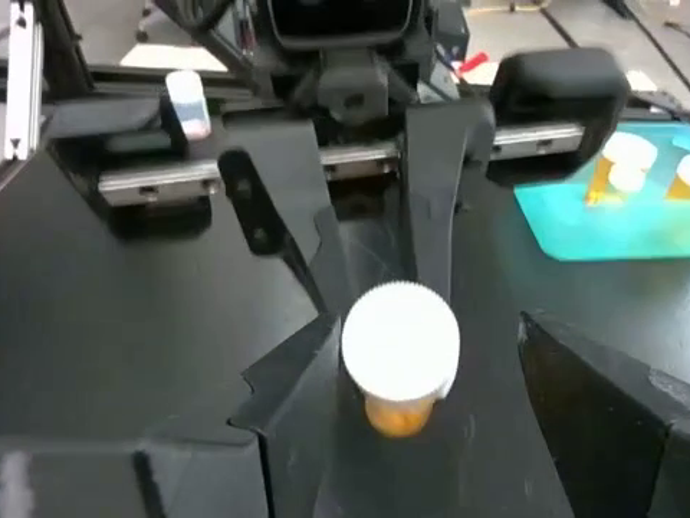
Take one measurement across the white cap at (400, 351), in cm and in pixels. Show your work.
Actual size ~ 2.7 cm
Edge pixels: (400, 282), (400, 400)
Size in pixels = 400 - 282 = 118 px
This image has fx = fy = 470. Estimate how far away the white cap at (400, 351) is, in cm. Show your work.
Distance from the camera = focal length * actual size / size in pixels = 470 * 2.7 / 118 = 10.8 cm
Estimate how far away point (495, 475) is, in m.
0.260
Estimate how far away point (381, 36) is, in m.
0.152
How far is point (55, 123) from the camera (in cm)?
13.1
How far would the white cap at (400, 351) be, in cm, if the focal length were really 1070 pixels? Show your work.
Distance from the camera = focal length * actual size / size in pixels = 1070 * 2.7 / 118 = 24.5 cm
